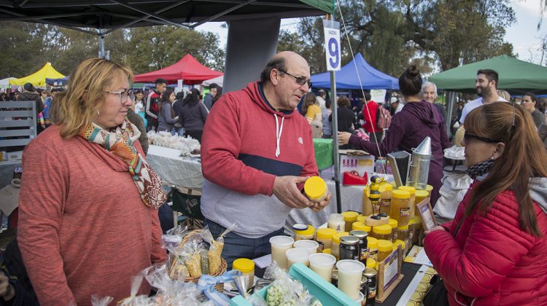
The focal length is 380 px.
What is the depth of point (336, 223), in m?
2.086
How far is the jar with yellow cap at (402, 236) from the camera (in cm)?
220.3
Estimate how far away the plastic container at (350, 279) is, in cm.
150.7
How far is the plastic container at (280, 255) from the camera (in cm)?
173.9
